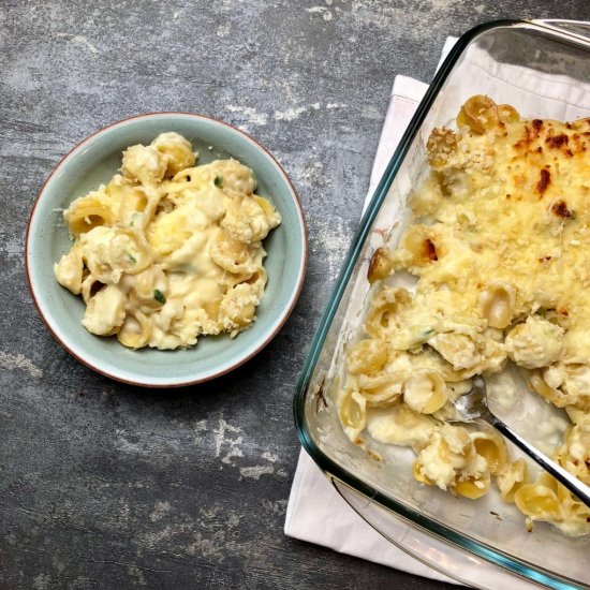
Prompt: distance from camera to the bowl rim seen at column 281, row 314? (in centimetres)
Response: The bowl rim seen at column 281, row 314 is at a depth of 58.8 cm.

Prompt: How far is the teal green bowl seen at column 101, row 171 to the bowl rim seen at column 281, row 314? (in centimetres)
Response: A straight line from the teal green bowl seen at column 101, row 171 to the bowl rim seen at column 281, row 314 would be 13.4 cm long.

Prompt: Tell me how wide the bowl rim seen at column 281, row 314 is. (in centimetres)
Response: Width-wise, the bowl rim seen at column 281, row 314 comes in at 15.6 cm.

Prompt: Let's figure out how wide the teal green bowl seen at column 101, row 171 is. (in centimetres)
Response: The teal green bowl seen at column 101, row 171 is approximately 15.8 cm in width.

